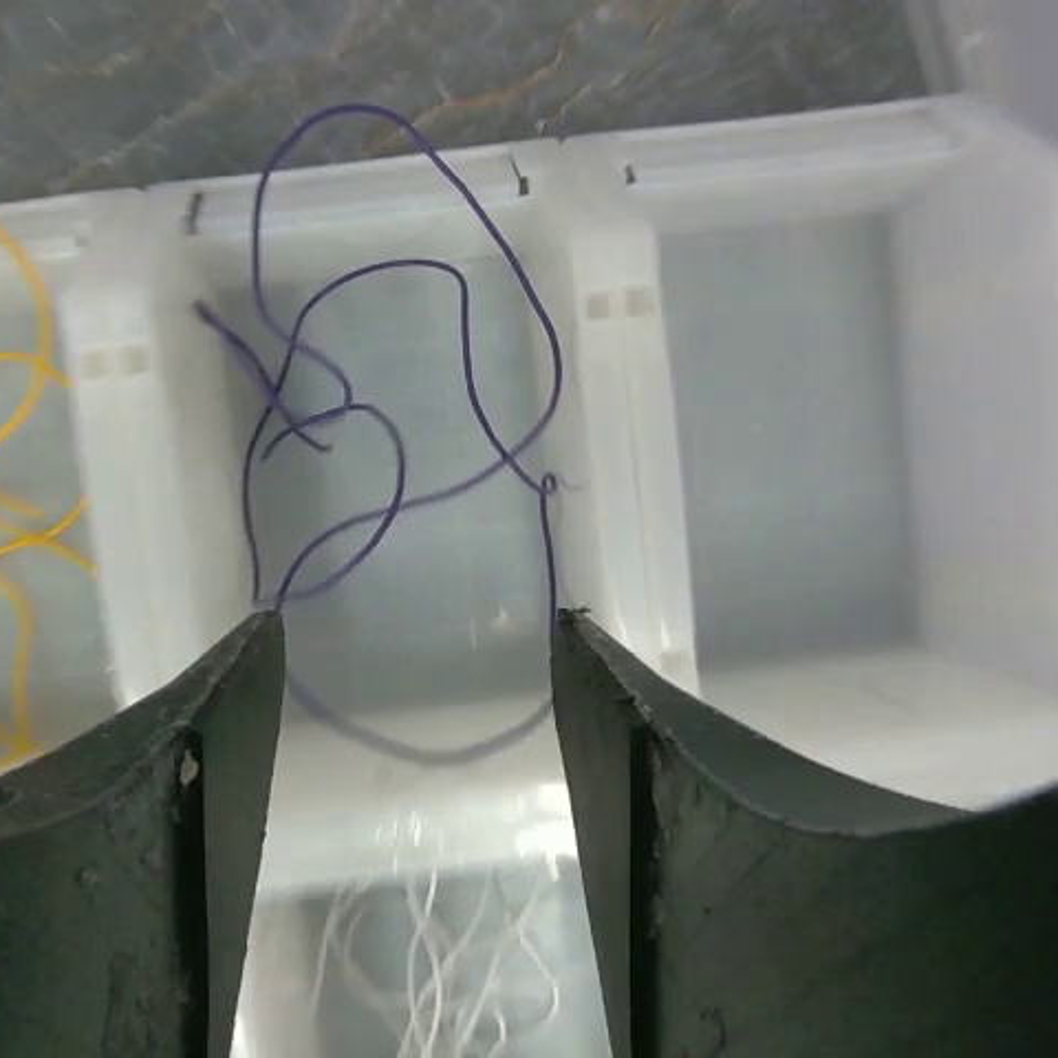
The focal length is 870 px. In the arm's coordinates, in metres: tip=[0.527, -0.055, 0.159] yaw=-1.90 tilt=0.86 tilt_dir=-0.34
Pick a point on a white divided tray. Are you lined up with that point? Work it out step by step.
White divided tray: pixel (832, 446)
Where the gripper would land, going straight down: (412, 575)
Offset right in the image ~ 0.139 m
Offset up in the image ~ 0.042 m
Image right, in the arm's axes = (cos(yaw), sin(yaw)) = (cos(-1.90), sin(-1.90)) = (-0.323, -0.946)
Image up, in the arm's axes = (-sin(yaw), cos(yaw)) = (0.946, -0.323)
Move = offset right * image right + offset up * image up = 0.139 * (-0.323, -0.946) + 0.042 * (0.946, -0.323) = (-0.005, -0.145) m
Target = tip + move = (0.527, -0.055) + (-0.005, -0.145) = (0.522, -0.200) m
Distance to move = sqrt((-0.005)**2 + (-0.145)**2) = 0.145 m
Lined up (within 0.02 m)? 0.145 >= 0.02, so no
